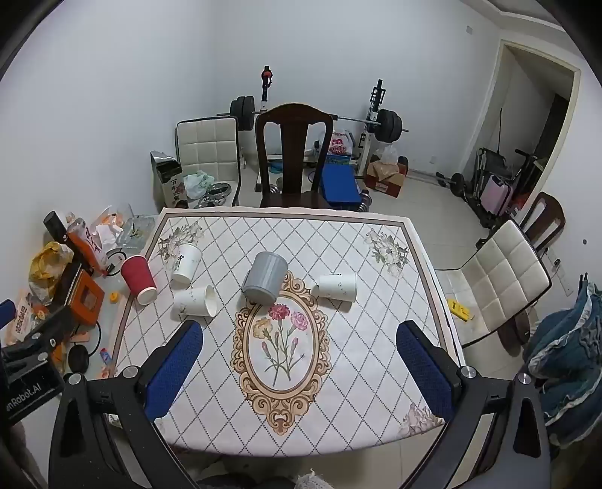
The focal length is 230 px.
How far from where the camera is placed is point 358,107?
190.3cm

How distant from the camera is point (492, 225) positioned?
1942 mm

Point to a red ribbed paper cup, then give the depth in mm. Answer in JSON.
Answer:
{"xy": [139, 279], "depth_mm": 468}

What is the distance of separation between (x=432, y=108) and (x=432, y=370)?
2.777 meters

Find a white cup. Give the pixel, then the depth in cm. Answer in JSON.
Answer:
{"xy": [196, 301], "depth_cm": 45.6}

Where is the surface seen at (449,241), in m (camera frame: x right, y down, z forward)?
(1.367, -0.130, 1.803)

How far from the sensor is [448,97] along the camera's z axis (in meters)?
1.695

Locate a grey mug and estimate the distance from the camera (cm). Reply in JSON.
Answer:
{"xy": [265, 277], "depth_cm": 49.3}

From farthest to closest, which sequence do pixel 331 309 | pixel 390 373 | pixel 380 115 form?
pixel 380 115 > pixel 331 309 > pixel 390 373

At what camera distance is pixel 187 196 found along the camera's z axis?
1.157 meters

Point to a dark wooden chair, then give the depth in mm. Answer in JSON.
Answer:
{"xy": [294, 150], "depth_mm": 1184}

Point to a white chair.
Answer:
(500, 278)

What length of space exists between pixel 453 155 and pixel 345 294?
286.7 cm

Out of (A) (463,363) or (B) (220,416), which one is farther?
(A) (463,363)

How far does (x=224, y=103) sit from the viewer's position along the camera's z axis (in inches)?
70.60

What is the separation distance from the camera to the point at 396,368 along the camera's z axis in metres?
0.448

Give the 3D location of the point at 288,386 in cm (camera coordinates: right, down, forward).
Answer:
(-2.1, 26.5, 41.5)

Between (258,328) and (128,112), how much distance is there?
3.387 ft

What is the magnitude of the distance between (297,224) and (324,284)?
0.852 ft

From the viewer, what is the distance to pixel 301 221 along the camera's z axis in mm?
726

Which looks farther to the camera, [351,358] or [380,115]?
[380,115]

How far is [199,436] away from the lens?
32.2 cm
